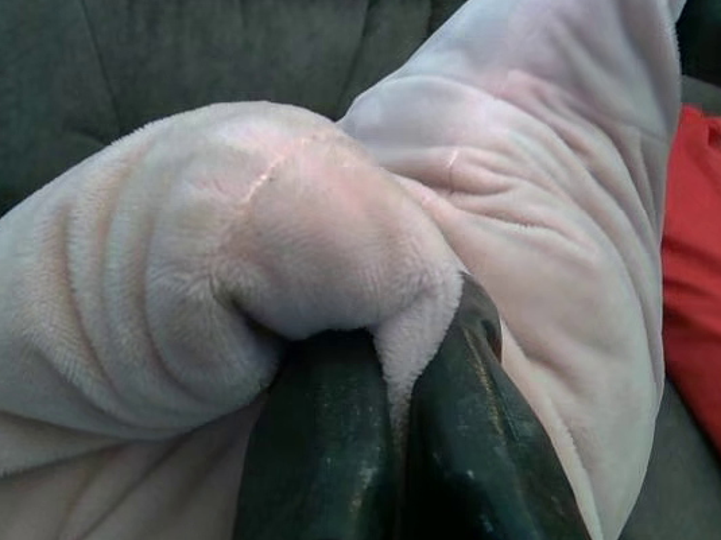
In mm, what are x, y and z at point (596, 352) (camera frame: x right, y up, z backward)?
(53, -18, -124)

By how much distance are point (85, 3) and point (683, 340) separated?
0.702m

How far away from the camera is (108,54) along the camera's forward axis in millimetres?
488

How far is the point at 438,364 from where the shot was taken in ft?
0.214

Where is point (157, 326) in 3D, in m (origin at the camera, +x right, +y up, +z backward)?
(-0.025, -0.007, -0.066)

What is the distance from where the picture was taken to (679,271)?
66.0 centimetres

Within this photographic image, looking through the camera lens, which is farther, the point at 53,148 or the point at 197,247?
the point at 53,148

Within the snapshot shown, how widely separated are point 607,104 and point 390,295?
0.145 meters

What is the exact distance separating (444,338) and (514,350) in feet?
0.151

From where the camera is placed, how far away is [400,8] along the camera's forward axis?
26.06 inches

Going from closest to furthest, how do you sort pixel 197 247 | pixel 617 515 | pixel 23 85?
pixel 197 247
pixel 617 515
pixel 23 85

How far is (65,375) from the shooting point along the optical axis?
0.073m

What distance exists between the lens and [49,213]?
77 millimetres

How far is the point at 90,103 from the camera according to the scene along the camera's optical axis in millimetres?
492

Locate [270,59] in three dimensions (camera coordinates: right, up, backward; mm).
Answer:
(-95, 223, -575)

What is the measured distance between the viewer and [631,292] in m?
0.145

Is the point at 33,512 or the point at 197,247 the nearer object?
the point at 197,247

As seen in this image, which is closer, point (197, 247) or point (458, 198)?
point (197, 247)

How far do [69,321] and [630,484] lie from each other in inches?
4.81

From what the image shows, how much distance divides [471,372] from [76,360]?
0.052 meters

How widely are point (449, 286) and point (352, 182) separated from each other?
0.058 feet

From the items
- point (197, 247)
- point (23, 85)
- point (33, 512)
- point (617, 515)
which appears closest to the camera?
point (197, 247)

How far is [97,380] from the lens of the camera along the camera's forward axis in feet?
0.242
